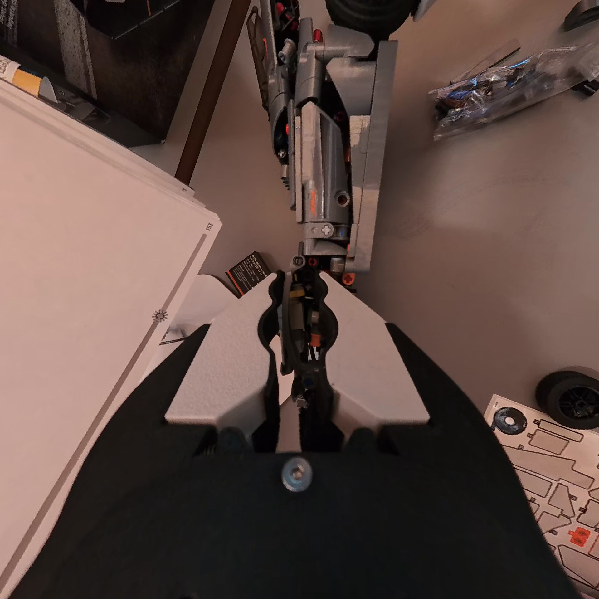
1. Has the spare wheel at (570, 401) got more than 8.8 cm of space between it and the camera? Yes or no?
Yes.
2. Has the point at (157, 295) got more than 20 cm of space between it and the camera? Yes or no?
No.
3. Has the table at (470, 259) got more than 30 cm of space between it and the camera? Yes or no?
No.
